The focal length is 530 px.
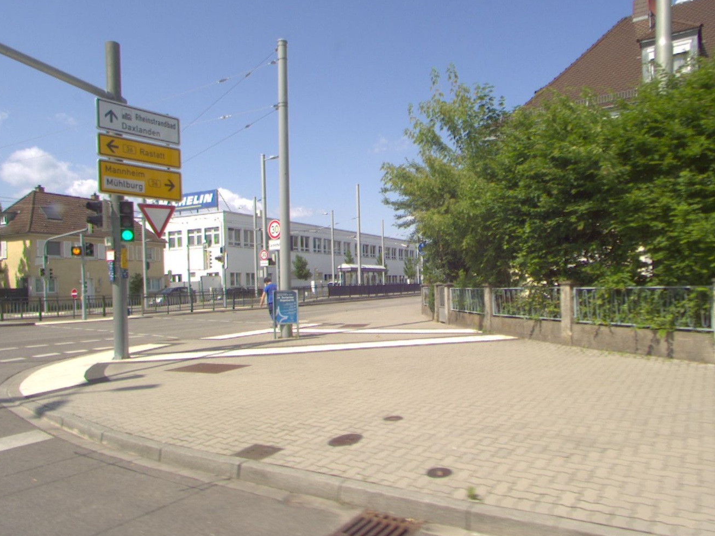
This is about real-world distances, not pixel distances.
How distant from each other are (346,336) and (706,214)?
891cm

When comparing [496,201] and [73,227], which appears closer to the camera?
[496,201]

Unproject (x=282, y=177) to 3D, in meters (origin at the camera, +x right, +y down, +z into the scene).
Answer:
(-2.02, -2.36, 14.71)

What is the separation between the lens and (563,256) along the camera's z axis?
10299 mm

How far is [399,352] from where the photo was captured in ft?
34.6

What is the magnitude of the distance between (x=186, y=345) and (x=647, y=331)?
10.2 m

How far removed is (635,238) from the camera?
923 cm

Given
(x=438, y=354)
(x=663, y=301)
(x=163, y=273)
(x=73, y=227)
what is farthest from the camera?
(x=163, y=273)

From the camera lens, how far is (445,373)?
317 inches

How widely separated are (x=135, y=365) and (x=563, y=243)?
864cm

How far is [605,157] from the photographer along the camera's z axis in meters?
8.08

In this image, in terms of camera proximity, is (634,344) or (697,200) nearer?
(697,200)

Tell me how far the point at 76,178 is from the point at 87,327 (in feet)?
31.3

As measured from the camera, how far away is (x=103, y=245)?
49.3 m

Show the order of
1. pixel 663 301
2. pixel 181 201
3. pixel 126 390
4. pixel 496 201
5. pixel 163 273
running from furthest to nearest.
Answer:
pixel 163 273, pixel 181 201, pixel 496 201, pixel 663 301, pixel 126 390

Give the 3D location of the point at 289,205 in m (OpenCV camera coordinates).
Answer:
(-1.85, -1.64, 14.77)

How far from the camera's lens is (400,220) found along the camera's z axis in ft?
60.3

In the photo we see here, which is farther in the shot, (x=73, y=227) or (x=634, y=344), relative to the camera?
(x=73, y=227)

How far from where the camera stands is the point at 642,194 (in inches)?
322

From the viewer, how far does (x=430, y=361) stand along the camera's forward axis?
9.21 meters

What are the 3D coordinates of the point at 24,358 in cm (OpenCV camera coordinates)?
(-714, 189, 1182)

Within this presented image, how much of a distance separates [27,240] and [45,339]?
34.1 m

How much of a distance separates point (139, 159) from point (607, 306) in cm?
975
